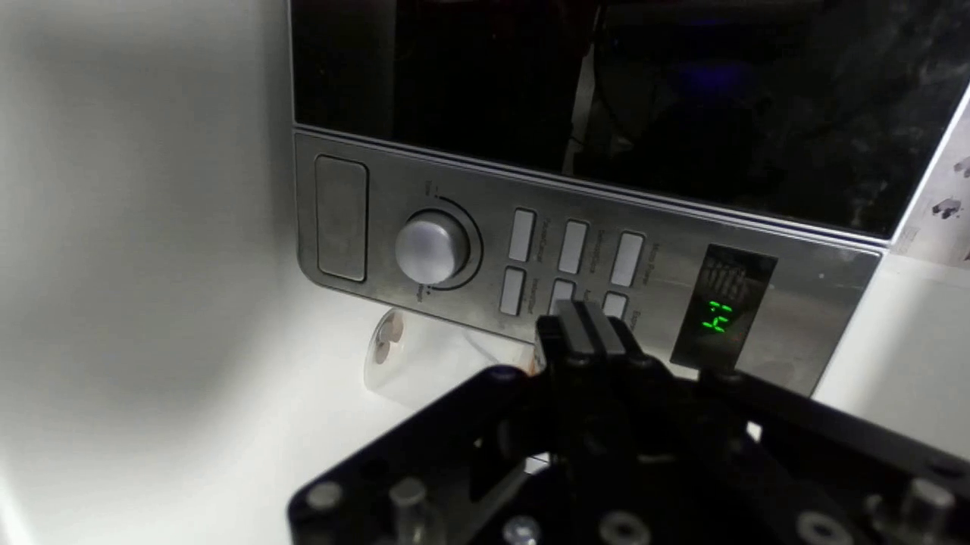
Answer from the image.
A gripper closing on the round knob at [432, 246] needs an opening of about 3.3 centimeters.
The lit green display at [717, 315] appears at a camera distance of 21.4 centimeters.
